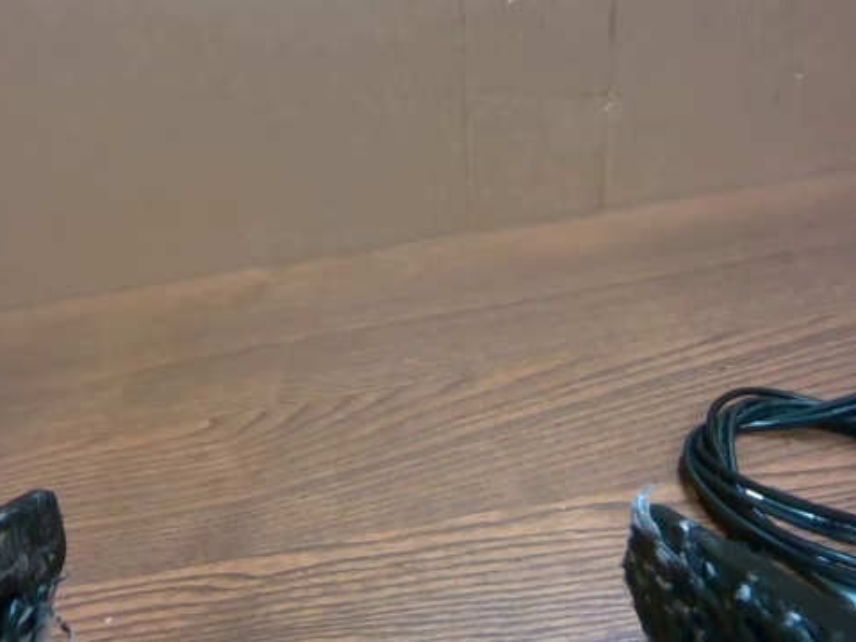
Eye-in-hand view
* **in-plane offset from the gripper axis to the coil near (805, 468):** 9.2 inches to the right, then 5.0 inches down
